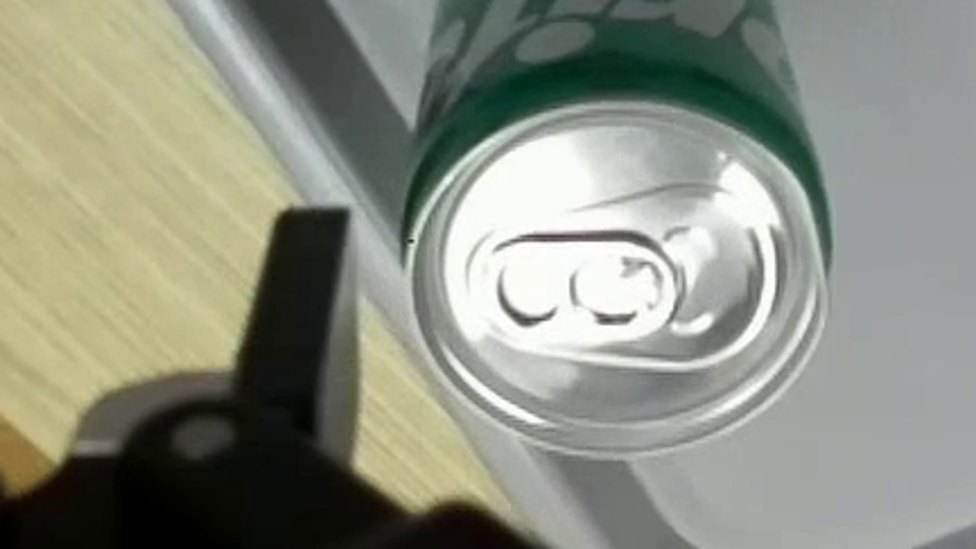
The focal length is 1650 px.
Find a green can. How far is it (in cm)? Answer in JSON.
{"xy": [620, 184], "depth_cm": 20.4}
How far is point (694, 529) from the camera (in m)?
0.359
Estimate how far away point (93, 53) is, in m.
0.315
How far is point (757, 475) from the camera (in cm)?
35.2
